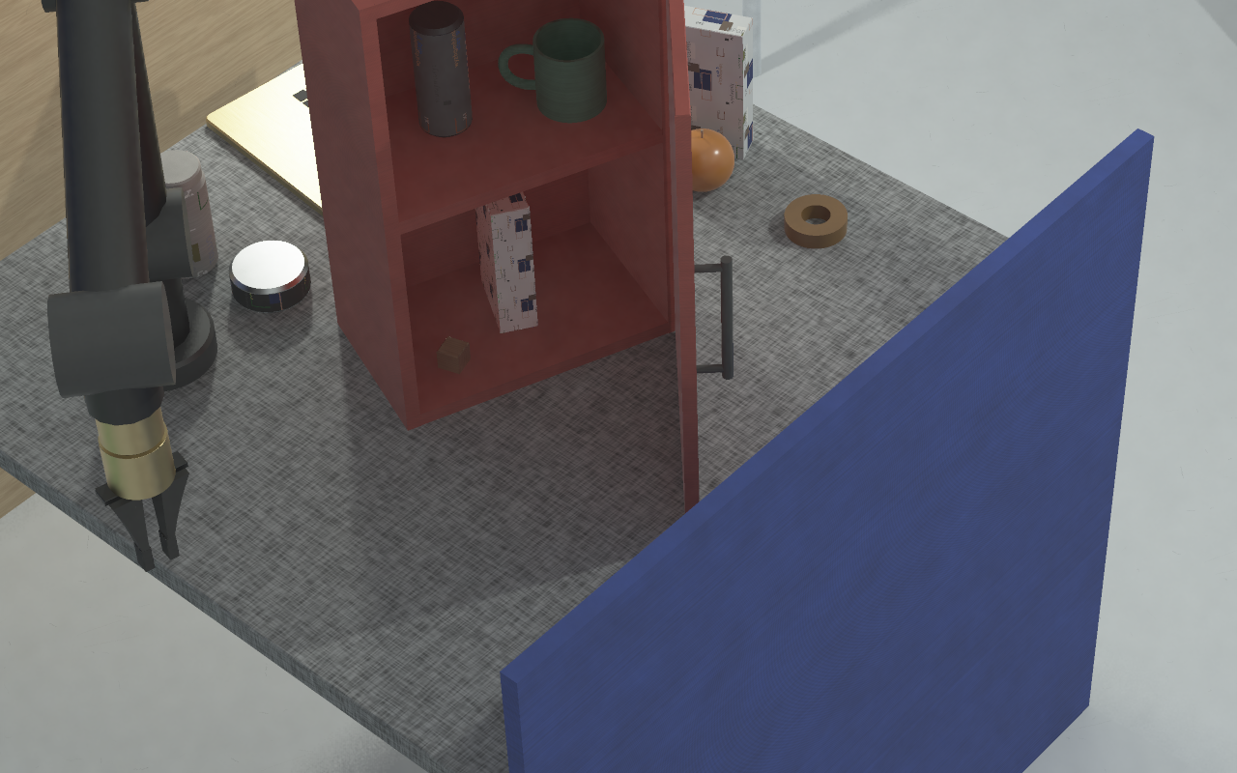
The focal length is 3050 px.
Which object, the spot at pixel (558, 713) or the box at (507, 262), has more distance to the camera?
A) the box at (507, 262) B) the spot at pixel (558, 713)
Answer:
A
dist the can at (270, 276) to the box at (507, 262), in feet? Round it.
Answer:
1 foot.
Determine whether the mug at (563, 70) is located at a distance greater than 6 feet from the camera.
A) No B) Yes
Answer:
B
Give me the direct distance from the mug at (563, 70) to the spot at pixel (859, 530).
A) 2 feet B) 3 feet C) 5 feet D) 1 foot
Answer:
A
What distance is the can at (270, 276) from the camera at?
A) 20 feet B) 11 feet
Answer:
B
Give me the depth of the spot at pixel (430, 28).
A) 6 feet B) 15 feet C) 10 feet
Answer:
C
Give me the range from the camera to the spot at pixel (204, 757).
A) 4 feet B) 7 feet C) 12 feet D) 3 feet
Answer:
C
